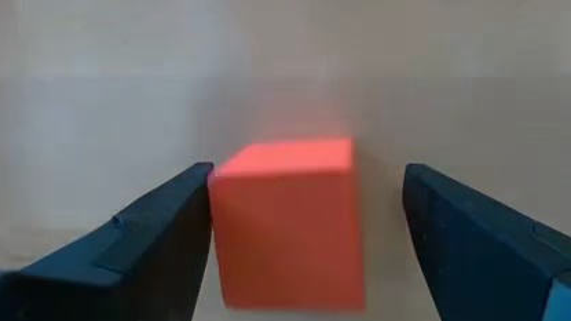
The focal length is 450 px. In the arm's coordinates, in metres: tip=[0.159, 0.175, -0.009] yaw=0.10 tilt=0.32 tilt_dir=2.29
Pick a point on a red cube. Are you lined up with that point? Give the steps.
Red cube: pixel (288, 222)
Spot straight below the gripper: (318, 186)
Offset right in the picture ~ -0.004 m
Offset up in the picture ~ -0.003 m
Picture right, in the arm's axes = (cos(yaw), sin(yaw)) = (cos(0.10), sin(0.10)) = (0.995, 0.100)
Picture up, in the arm's axes = (-sin(yaw), cos(yaw)) = (-0.100, 0.995)
Move = offset right * picture right + offset up * picture up = -0.004 * (0.995, 0.100) + (-0.003) * (-0.100, 0.995) = (-0.004, -0.003) m
Goal = tip + move = (0.159, 0.175) + (-0.004, -0.003) = (0.155, 0.172) m
Distance to move = sqrt((-0.004)**2 + (-0.003)**2) = 0.005 m
Lined up (within 0.02 m)? 0.005 < 0.02, so yes
